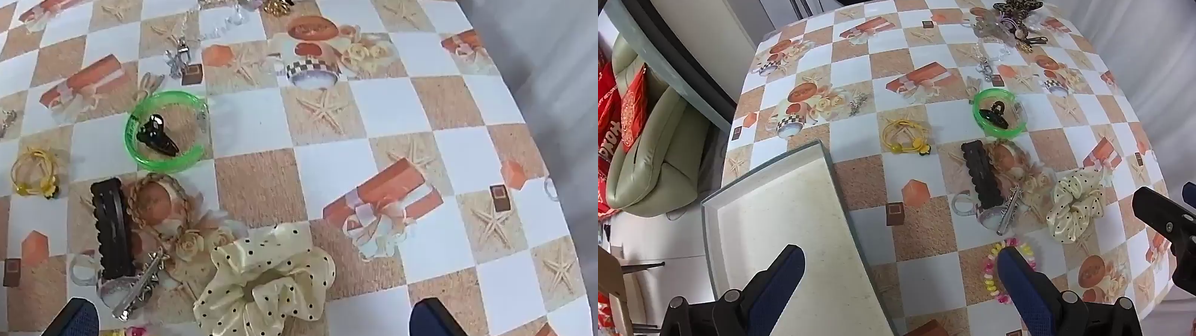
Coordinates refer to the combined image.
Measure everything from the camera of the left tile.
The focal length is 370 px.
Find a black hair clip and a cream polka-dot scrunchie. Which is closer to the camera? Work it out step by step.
Black hair clip: pixel (113, 226), depth ≈ 27.9 cm
Cream polka-dot scrunchie: pixel (263, 292), depth ≈ 23.1 cm
Depths: 23.1 < 27.9
Closer to the camera: cream polka-dot scrunchie
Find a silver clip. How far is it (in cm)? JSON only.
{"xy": [140, 289], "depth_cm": 25.7}
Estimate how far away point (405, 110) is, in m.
0.32
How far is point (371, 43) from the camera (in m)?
0.35
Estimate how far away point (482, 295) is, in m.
0.25
